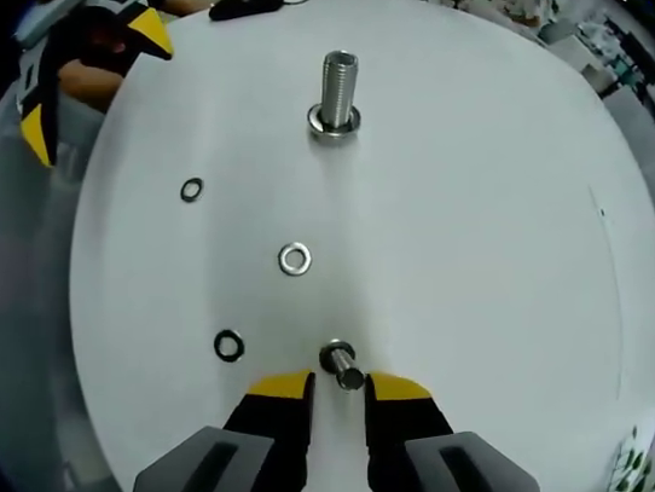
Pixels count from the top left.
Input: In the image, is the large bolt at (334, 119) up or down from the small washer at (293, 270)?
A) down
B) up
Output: B
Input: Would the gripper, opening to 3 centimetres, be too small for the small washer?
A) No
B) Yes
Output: A
